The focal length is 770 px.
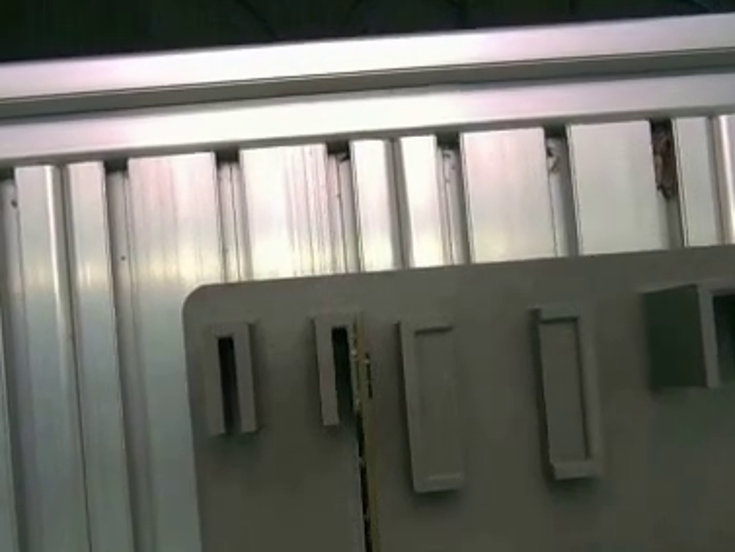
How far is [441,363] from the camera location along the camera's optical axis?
0.854 ft

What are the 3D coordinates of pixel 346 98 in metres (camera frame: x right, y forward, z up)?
(-0.008, 0.291, 0.065)

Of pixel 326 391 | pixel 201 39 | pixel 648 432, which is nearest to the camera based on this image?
pixel 326 391

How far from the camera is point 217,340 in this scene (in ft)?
0.811

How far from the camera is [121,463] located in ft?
0.868

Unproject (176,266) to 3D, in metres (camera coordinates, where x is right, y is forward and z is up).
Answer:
(-0.068, 0.274, 0.003)

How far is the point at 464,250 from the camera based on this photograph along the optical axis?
282 mm

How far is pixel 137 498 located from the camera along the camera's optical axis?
0.869 ft

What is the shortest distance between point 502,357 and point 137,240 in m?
0.135

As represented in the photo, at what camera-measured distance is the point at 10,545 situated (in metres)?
0.258

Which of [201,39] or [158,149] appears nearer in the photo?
[158,149]

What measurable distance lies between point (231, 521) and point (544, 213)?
0.156 meters

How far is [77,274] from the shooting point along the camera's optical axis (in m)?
0.271

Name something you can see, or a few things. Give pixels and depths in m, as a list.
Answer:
- grey tray [529, 539]: 0.265 m

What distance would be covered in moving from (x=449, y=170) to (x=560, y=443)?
105 millimetres

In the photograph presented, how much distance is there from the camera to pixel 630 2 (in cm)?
119.8

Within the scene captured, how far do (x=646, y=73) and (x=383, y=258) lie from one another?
125 mm

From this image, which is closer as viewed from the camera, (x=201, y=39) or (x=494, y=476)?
(x=494, y=476)
